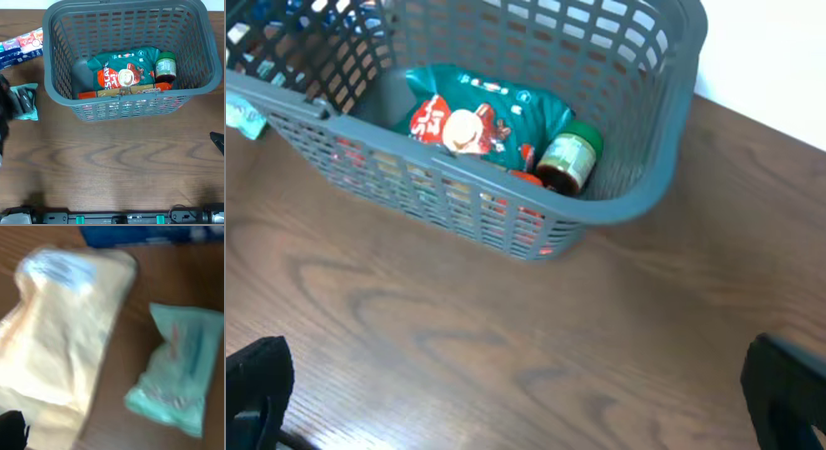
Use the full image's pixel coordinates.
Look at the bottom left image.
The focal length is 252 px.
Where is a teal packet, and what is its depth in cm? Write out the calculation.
Location: (178, 368)
Edge pixels: (162, 422), (190, 306)
Apparent span = sqrt((190 - 162)^2 + (422 - 306)^2) = 119 px
Actual span: about 12.1 cm
Depth = focal length * actual span / apparent span = 252 * 12.1 / 119 = 25.6 cm
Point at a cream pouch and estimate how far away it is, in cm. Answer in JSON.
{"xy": [38, 345], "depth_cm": 24.5}
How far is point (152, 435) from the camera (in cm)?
26.3
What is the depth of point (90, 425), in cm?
26.6
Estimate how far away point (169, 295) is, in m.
0.304
